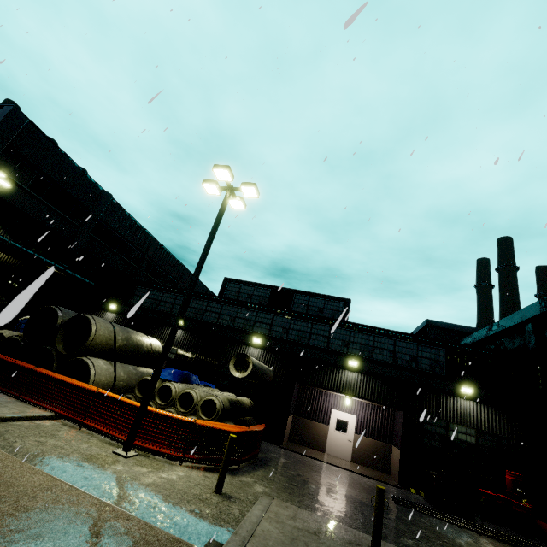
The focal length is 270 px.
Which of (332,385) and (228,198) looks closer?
(228,198)

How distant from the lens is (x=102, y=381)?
38.7 feet

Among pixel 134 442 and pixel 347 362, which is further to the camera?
pixel 347 362

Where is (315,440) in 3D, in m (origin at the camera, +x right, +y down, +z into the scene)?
(2.60, 10.27, 16.81)

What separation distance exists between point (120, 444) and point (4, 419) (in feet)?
10.5

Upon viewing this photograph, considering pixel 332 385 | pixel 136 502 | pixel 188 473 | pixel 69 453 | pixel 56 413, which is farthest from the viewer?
pixel 332 385

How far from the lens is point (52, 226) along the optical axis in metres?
21.6

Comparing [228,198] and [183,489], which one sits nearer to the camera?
[183,489]

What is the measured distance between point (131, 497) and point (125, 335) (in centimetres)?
983

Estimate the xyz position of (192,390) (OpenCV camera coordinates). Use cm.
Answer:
(-353, 509, 1194)

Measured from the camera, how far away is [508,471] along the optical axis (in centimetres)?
1245

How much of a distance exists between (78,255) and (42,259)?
13.4ft

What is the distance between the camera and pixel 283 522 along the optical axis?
618cm

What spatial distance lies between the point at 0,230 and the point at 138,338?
13042 millimetres

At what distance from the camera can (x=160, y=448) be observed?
29.0 feet

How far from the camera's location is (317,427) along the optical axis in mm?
17078

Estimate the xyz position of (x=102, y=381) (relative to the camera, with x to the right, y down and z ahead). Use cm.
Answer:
(-740, 467, 1180)

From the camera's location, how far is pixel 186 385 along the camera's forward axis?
1330 cm

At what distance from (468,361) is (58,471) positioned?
1828 centimetres

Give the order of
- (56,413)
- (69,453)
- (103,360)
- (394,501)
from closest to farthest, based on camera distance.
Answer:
(69,453), (56,413), (394,501), (103,360)

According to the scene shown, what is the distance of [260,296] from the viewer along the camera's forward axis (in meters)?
22.9

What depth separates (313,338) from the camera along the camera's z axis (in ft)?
57.8

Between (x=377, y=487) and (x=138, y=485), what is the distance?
564 cm
